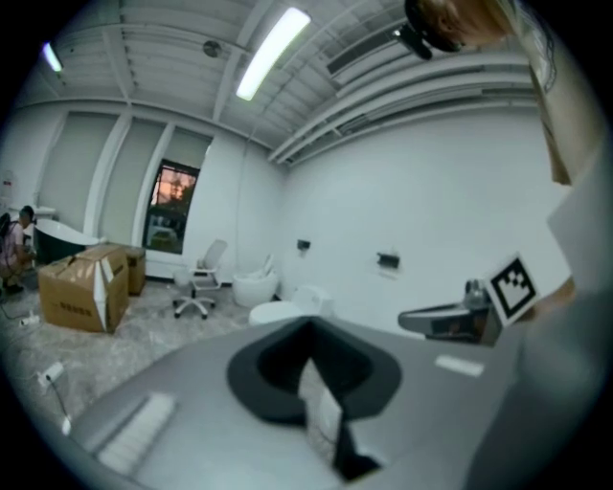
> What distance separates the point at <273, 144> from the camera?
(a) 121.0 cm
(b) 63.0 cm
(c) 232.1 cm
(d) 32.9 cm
(c)
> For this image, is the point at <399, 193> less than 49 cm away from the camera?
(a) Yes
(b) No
(b)
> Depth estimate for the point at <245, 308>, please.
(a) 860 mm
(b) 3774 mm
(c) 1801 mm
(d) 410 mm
(c)
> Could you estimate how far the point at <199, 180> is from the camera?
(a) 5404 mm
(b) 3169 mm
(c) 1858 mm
(c)
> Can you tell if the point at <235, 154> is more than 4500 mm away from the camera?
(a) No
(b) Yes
(a)
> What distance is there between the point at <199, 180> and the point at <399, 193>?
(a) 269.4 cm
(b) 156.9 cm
(a)
